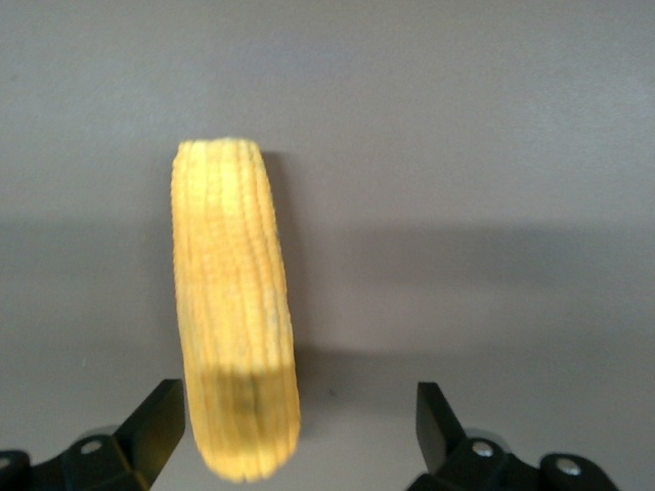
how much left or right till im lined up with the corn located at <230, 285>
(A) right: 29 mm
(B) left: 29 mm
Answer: (B)
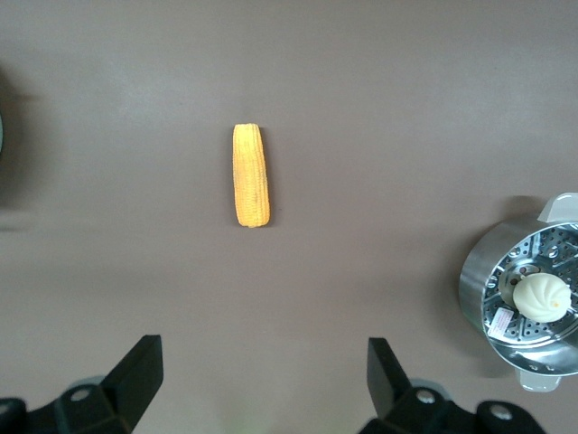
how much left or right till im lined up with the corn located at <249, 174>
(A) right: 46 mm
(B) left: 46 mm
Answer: (B)
